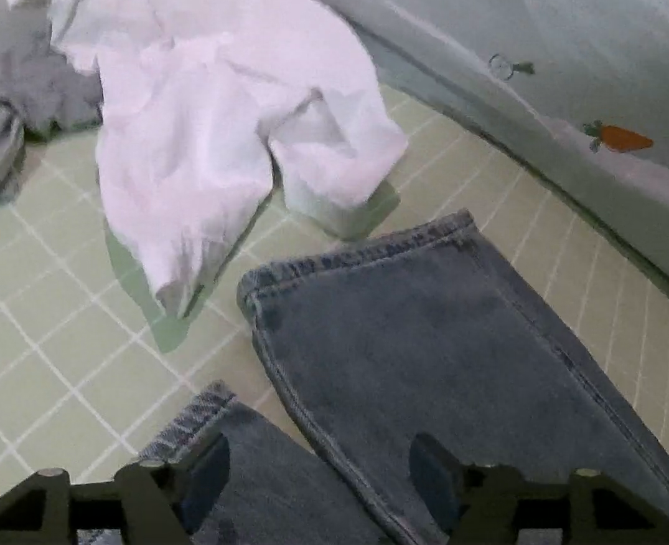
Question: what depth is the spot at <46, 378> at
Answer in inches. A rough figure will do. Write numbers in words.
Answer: Eight inches.

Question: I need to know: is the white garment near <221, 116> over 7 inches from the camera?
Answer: Yes.

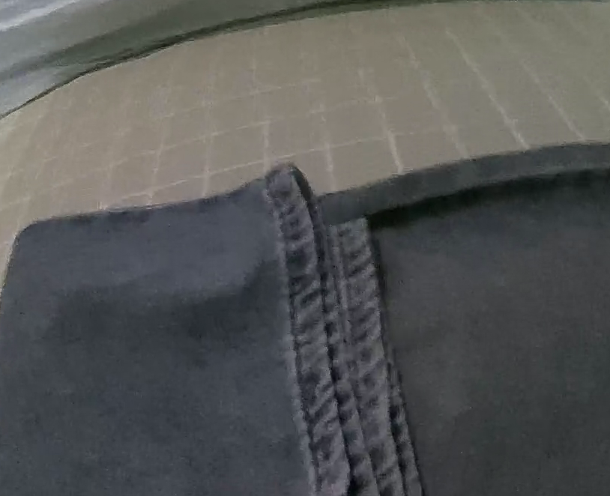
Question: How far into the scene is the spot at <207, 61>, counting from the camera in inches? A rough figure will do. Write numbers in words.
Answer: Nineteen inches.

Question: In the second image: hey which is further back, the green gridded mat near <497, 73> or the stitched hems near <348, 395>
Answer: The green gridded mat.

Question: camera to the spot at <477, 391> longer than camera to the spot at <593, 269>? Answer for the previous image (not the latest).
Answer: No.

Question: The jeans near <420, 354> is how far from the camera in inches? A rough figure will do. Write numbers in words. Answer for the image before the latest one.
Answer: Eleven inches.

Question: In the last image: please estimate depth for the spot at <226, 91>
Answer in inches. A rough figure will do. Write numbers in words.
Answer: Seventeen inches.

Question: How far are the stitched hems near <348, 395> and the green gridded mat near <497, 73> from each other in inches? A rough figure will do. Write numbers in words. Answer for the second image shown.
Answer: Eleven inches.

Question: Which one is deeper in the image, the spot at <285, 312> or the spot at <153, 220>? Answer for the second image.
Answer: The spot at <153, 220>.

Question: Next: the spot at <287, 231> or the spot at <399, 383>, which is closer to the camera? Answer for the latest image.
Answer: The spot at <399, 383>.

